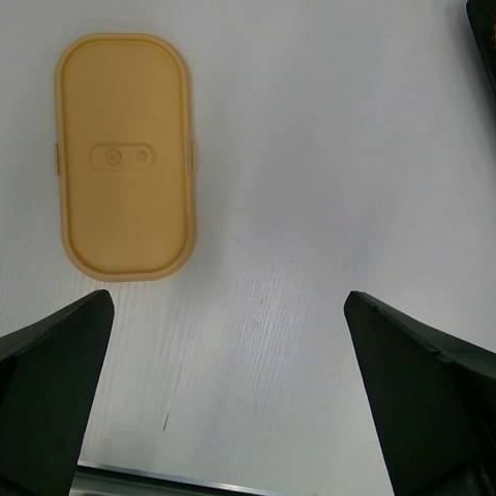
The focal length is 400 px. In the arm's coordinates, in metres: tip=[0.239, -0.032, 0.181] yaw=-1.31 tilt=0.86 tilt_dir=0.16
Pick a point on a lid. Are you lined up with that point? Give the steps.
Lid: at (125, 155)
Going straight down, the gripper lands at: (209, 274)
Error right in the image ~ -0.064 m
Error up in the image ~ 0.090 m
Image right, in the arm's axes = (cos(yaw), sin(yaw)) = (cos(-1.31), sin(-1.31)) = (0.258, -0.966)
Image up, in the arm's axes = (-sin(yaw), cos(yaw)) = (0.966, 0.258)
Move = error right * image right + error up * image up = -0.064 * (0.258, -0.966) + 0.090 * (0.966, 0.258) = (0.070, 0.085) m
Goal = tip + move = (0.239, -0.032) + (0.070, 0.085) = (0.309, 0.053) m
Length of the move = sqrt(0.070**2 + 0.085**2) = 0.110 m
Lined up (within 0.02 m)? 0.110 >= 0.02, so no
